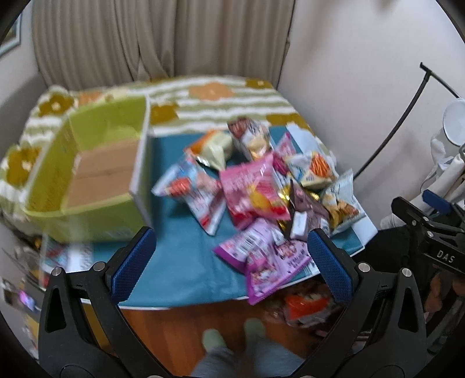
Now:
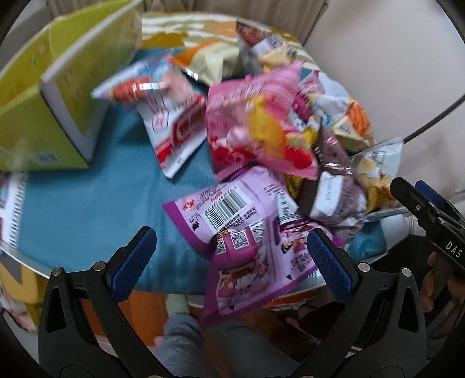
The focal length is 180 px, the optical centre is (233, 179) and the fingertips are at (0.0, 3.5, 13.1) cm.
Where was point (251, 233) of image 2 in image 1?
[263, 251]
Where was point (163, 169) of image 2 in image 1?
[205, 230]
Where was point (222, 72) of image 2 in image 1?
[224, 157]
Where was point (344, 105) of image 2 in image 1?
[309, 159]
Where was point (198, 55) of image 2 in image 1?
[205, 147]
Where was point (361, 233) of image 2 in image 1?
[339, 240]
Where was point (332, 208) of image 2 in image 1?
[302, 231]
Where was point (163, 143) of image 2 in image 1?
[205, 216]
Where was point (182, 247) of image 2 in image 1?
[228, 271]
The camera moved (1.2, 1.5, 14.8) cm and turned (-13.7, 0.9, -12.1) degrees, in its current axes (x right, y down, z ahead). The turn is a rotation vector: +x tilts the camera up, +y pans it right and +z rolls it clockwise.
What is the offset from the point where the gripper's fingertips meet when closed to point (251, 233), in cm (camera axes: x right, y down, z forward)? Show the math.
Match in image 1: (263, 251)
Lens distortion: too large to triangulate
Depth by eye ≈ 13.9 cm
Right of the camera ≈ 1.5 cm
Down from the camera ≈ 4.4 cm
Offset = (right, down, depth) - fingertips = (1.5, 4.4, 13.9) - (0.0, 3.5, 13.1) = (1.5, 0.9, 0.8) cm
If I closed now, would that point be between the fingertips? maybe
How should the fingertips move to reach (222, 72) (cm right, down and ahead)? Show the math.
Match in image 1: (224, 157)
Lens distortion: too large to triangulate
Depth by eye ≈ 23.5 cm
Right of the camera ≈ -1.6 cm
Down from the camera ≈ -16.0 cm
Offset = (right, down, depth) - fingertips = (-1.6, -16.0, 23.5) - (0.0, 3.5, 13.1) = (-1.6, -19.5, 10.4) cm
If I closed now, would that point be between the fingertips? no
